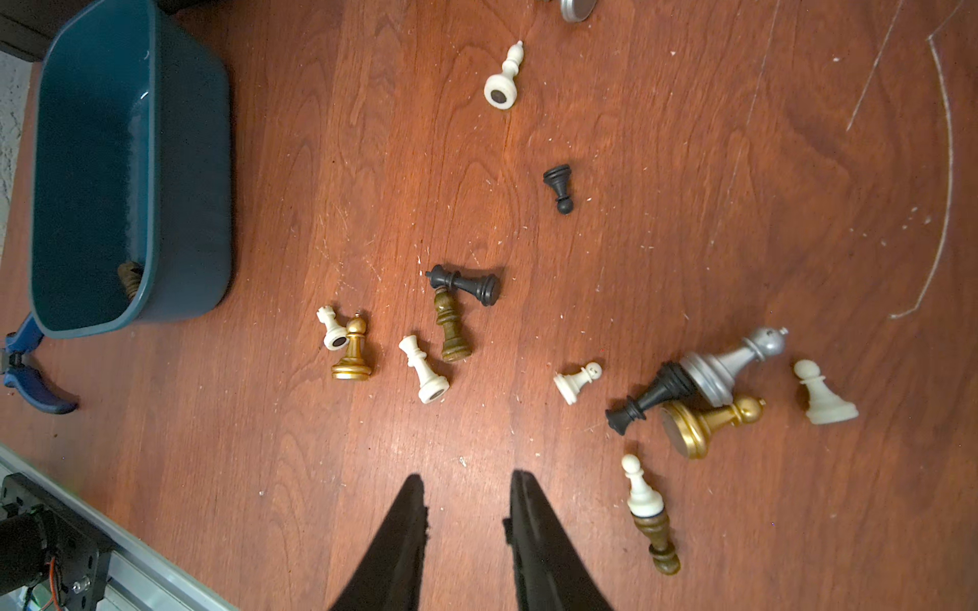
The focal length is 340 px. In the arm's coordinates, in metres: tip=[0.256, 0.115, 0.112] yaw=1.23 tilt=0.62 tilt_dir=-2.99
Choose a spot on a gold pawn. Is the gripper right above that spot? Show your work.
Gold pawn: pixel (351, 367)
Where the gripper would land: (534, 412)
Gap right in the image ≈ -0.113 m
Gap up in the image ≈ 0.019 m
Image right, in the arm's axes = (cos(yaw), sin(yaw)) = (cos(1.23), sin(1.23)) = (0.334, 0.942)
Image up, in the arm's axes = (-sin(yaw), cos(yaw)) = (-0.942, 0.334)
Move = gap right × image right + gap up × image up = -0.113 × (0.334, 0.942) + 0.019 × (-0.942, 0.334) = (-0.056, -0.100) m
New position = tip + move = (0.256, 0.115) + (-0.056, -0.100) = (0.200, 0.015) m
Length of the move = √((-0.056)² + (-0.100)²) = 0.115 m
Lined up (within 0.02 m)? 0.115 ≥ 0.02, so no
